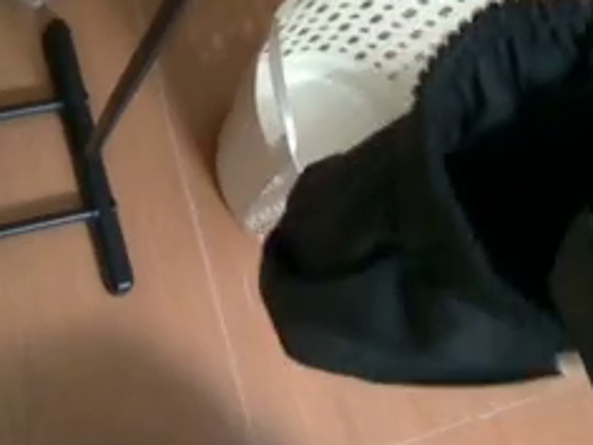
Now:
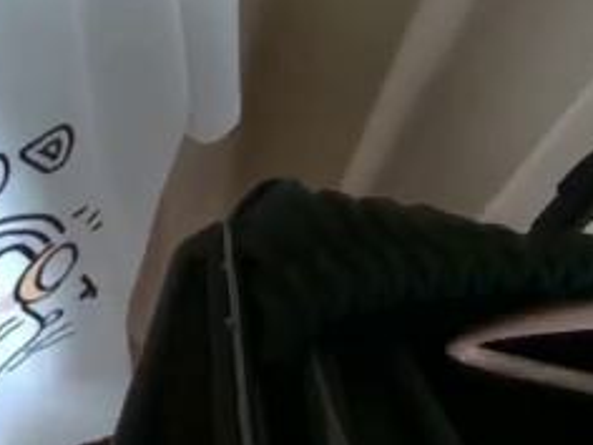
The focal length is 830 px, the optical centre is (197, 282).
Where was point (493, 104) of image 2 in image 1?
out of view
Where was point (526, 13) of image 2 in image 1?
out of view
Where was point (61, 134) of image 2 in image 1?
out of view
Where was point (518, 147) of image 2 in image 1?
out of view
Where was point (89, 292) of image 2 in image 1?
out of view
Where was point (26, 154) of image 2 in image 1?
out of view
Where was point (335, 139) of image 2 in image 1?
out of view
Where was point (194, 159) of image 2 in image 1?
out of view
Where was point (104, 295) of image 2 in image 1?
out of view
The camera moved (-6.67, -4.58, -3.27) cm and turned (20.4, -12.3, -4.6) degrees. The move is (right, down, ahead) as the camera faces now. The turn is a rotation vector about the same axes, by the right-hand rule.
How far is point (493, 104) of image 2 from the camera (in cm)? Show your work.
Match in image 1: out of view, so can't triangulate
Estimated depth ≈ 83.7 cm
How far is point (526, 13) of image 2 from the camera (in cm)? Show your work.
Match in image 1: out of view, so can't triangulate
Estimated depth ≈ 72.1 cm
